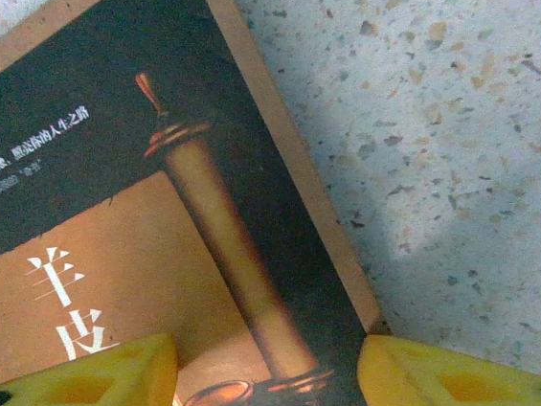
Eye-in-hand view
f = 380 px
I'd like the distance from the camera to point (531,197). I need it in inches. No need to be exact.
around 3 inches

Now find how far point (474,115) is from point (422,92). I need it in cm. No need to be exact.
around 1 centimetre

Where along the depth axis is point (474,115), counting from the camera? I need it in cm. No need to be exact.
around 8 centimetres

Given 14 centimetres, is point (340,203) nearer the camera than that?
yes

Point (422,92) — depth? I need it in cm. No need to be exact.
around 8 centimetres

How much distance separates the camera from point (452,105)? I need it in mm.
around 77 millimetres

